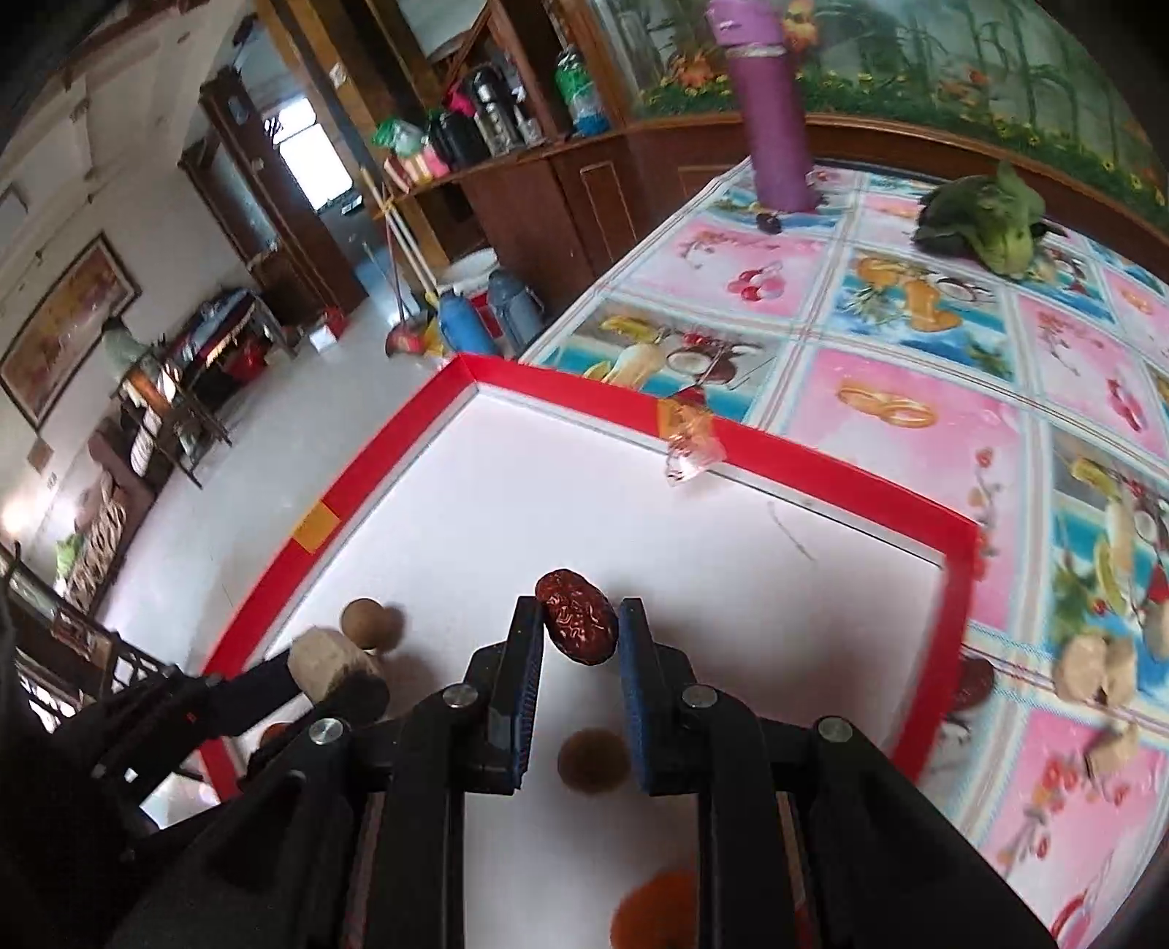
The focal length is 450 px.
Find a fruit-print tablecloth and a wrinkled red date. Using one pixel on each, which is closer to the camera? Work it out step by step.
Fruit-print tablecloth: at (914, 351), depth: about 19.0 cm
Wrinkled red date: at (576, 617), depth: about 11.9 cm
Depths: 11.9 < 19.0
Closer to the camera: wrinkled red date
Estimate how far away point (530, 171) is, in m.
1.101
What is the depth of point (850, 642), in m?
0.126
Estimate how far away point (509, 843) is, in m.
0.115
